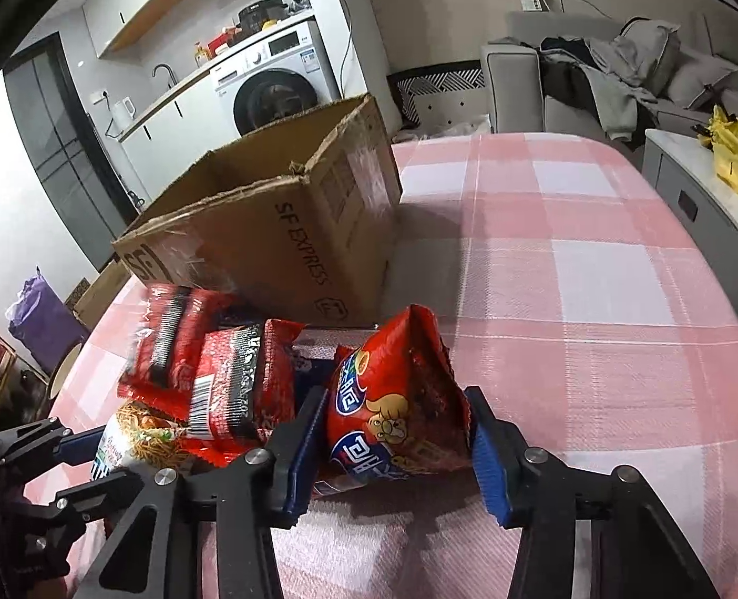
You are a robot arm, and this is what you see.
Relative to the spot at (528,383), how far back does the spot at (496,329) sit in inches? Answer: 1 inch.
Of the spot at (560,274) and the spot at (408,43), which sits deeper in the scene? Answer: The spot at (408,43).
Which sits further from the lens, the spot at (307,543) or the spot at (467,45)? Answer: The spot at (467,45).
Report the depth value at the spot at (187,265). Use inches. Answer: 8 inches.
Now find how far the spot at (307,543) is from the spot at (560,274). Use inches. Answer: 8 inches.
